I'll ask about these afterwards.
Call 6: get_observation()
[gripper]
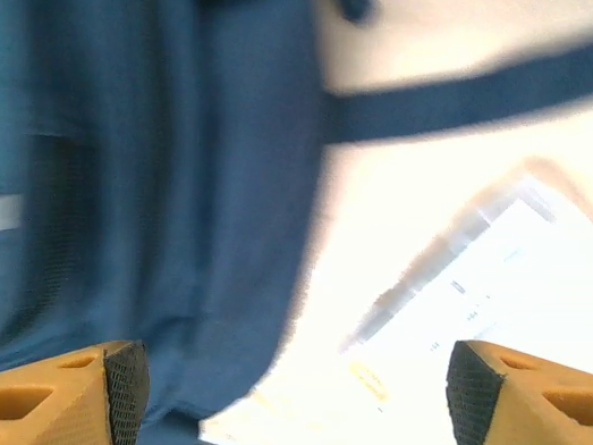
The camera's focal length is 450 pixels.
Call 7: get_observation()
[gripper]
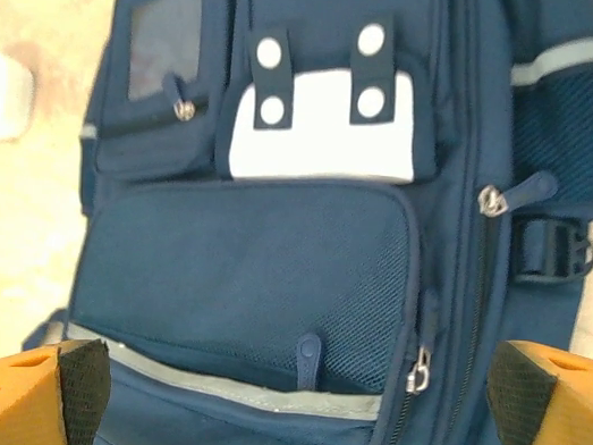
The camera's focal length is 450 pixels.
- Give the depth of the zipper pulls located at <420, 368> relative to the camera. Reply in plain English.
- Close to 18 centimetres.
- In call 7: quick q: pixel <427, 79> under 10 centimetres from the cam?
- no
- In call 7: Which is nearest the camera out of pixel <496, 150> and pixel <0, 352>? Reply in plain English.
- Pixel <496, 150>, it seems.
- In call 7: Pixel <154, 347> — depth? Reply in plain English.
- Pixel <154, 347> sits about 26 centimetres away.
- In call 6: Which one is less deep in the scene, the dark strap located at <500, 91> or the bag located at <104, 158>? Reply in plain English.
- The bag.
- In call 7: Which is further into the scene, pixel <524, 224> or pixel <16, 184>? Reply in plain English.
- Pixel <16, 184> is further away.
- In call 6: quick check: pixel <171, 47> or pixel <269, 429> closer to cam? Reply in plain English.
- Pixel <171, 47> sits closer.
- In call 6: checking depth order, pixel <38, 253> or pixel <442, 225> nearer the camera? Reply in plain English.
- That's pixel <38, 253>.
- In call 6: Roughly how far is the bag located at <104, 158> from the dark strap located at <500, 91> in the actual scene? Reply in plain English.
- Looks like 15 centimetres.
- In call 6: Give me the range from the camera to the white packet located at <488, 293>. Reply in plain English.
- It's roughly 20 centimetres from the lens.
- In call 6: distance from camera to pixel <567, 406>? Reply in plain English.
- Roughly 7 centimetres.
